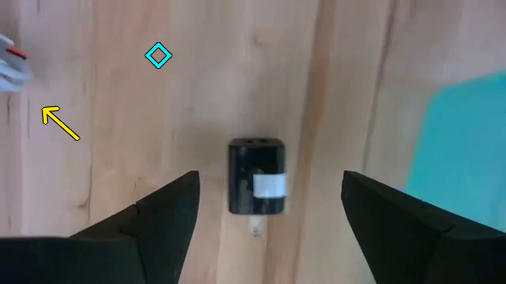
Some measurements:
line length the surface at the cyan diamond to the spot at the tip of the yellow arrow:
3.2 inches.
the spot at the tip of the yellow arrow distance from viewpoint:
6.2 inches.
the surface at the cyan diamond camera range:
6.0 inches.
